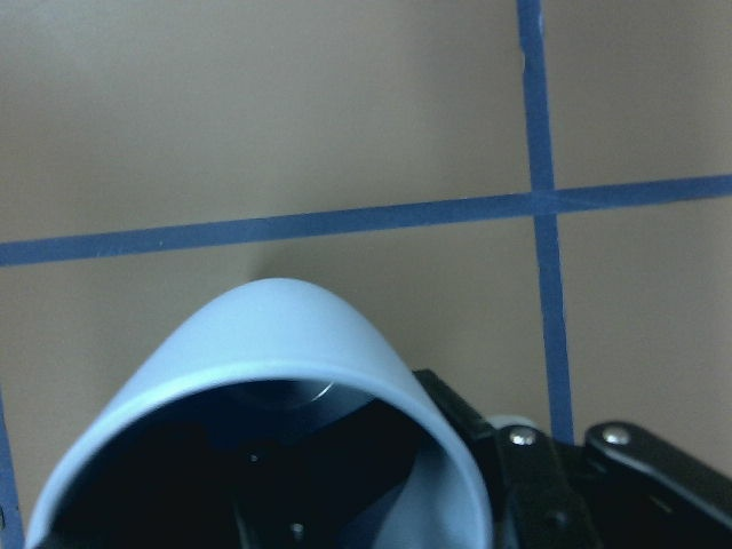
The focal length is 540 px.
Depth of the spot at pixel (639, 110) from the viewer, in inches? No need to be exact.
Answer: Around 9 inches.
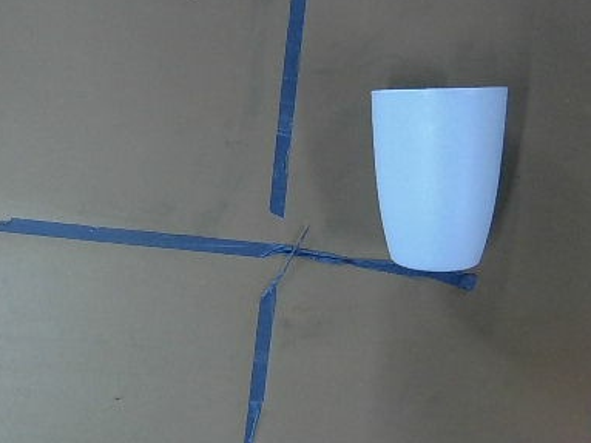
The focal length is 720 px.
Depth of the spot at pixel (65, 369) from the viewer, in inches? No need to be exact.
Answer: Around 18 inches.
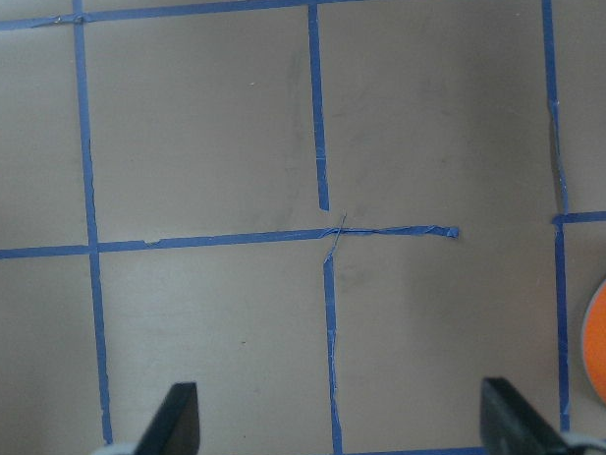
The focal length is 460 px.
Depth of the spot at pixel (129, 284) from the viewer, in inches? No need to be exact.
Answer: Around 19 inches.
